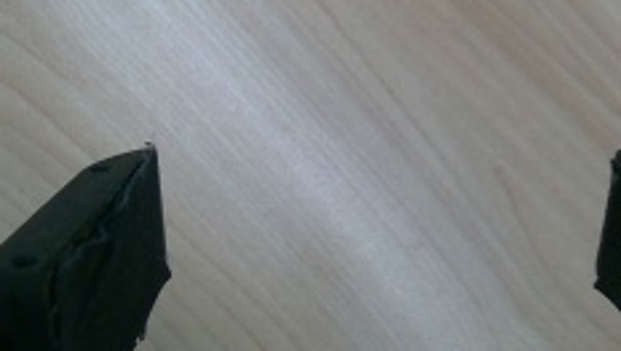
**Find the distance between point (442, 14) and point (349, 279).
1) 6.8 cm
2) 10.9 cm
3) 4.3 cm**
2

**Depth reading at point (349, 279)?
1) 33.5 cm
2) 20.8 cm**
2

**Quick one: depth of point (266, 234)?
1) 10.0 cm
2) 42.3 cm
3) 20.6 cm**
3

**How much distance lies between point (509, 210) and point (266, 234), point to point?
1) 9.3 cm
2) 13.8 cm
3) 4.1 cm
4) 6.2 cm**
1

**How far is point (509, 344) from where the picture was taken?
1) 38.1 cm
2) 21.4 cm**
2

